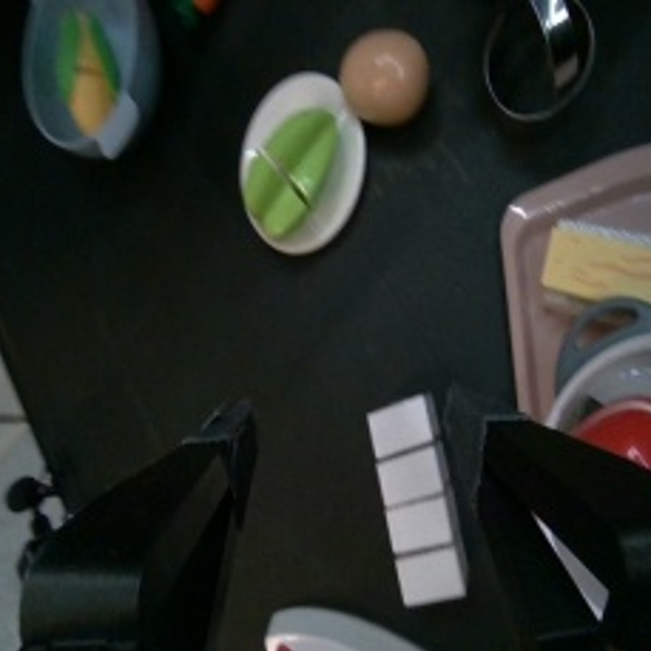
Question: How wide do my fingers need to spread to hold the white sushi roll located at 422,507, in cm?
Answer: 4

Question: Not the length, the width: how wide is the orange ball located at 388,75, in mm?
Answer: 62

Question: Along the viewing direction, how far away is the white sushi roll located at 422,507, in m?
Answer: 0.27

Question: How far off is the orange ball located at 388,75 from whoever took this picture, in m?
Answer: 0.30

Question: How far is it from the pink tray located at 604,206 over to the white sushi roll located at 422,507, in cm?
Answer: 18

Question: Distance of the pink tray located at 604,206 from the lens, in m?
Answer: 0.27

